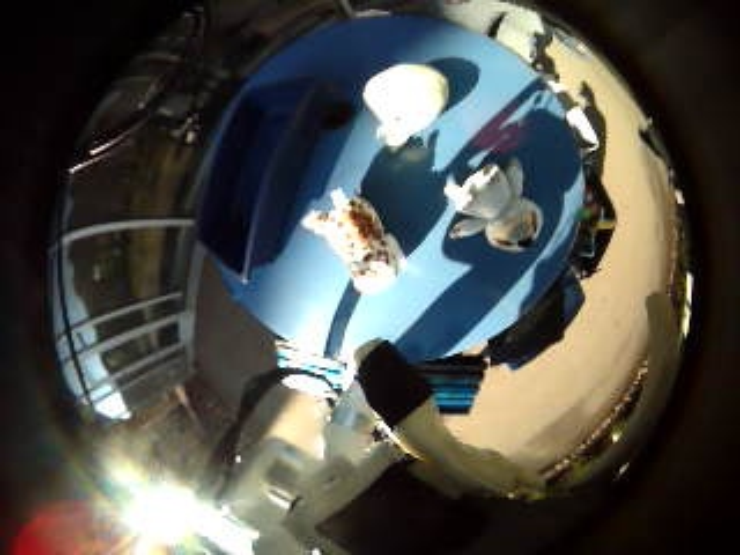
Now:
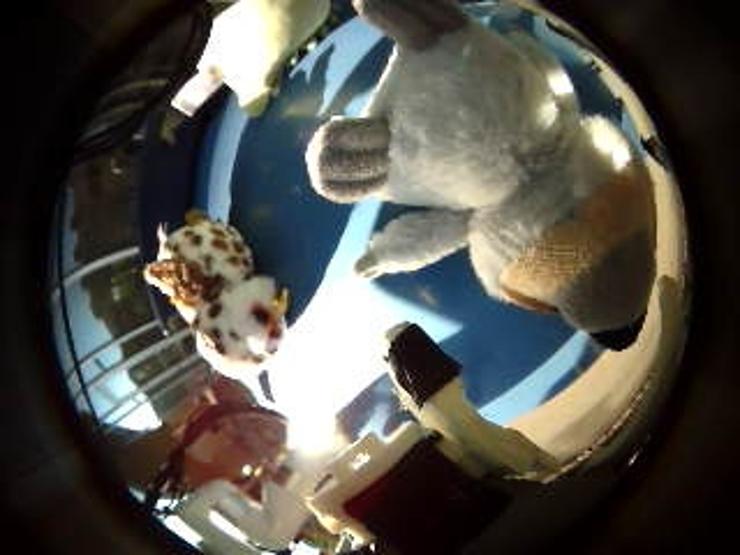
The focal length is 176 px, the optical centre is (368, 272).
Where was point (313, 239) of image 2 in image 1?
[422, 222]
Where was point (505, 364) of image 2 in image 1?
[497, 283]
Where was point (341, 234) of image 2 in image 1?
[436, 222]
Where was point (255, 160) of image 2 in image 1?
[389, 176]
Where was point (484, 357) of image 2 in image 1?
[488, 278]
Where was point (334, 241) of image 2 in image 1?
[433, 224]
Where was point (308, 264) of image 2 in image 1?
[416, 233]
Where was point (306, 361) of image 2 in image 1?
[393, 293]
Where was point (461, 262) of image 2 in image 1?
[479, 237]
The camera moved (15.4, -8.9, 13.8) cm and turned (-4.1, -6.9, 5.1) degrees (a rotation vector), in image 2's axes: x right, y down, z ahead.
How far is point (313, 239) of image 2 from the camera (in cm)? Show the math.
Same point in image 1: (422, 222)
Lens distortion: small
With the camera's turn undone = (422, 222) rotated by (4.1, 6.9, -5.1) degrees = (442, 199)
Shift in x = 442 - 313 = 129 px
Pixels from centre = 442 - 368 = 74 px
Depth = (focal length * move right - pixels from centre * move ahead) / shift = (176 * 15.4 - 74 * 13.8) / 129 = (2710.4 - 1021.2) / 129 = 1689.2 / 129 = 13.1 cm
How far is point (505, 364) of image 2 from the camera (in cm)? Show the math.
Same point in image 1: (497, 283)
Lens distortion: too large to triangulate
Depth by eye ~ 9.9 cm
